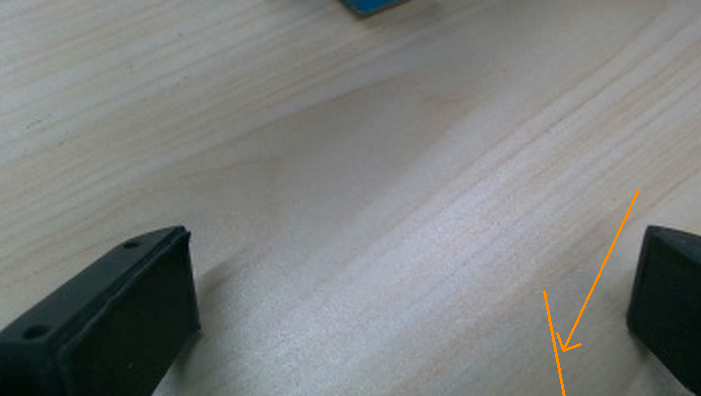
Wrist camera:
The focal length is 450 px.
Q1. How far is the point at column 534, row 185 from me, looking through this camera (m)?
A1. About 0.113m.

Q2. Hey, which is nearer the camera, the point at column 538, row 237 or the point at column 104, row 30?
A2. The point at column 538, row 237.

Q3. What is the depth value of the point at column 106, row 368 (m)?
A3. About 0.062m.

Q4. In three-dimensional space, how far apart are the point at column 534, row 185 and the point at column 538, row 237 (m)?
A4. About 0.014m.

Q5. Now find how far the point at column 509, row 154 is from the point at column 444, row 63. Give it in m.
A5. About 0.035m.

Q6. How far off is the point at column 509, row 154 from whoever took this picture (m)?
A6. About 0.117m.

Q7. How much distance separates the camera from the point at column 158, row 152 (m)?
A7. About 0.119m.

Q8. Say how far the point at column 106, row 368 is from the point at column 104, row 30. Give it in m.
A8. About 0.117m.

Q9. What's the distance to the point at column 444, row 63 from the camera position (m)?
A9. About 0.132m.

